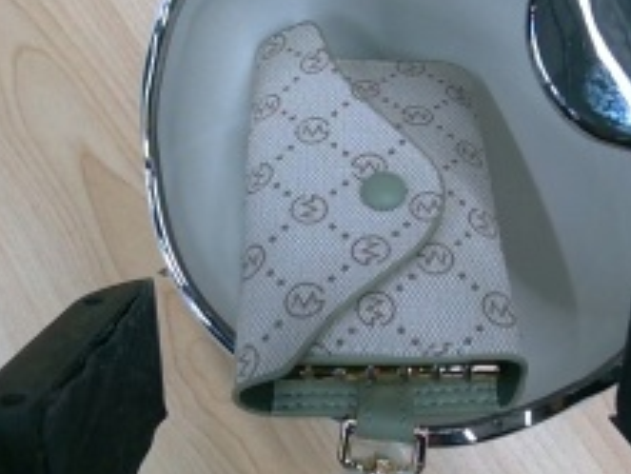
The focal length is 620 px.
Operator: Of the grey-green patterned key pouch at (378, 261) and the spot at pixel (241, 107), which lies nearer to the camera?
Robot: the grey-green patterned key pouch at (378, 261)
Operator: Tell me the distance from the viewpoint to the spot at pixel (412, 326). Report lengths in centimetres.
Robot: ~12.9 centimetres
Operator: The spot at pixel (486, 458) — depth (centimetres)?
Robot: ~22.3 centimetres
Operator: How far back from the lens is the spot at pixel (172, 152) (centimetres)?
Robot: ~15.6 centimetres
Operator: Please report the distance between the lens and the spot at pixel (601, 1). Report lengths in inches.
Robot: ~4.3 inches
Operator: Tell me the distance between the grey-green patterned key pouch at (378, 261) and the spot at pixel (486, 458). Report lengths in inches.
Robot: ~5.1 inches
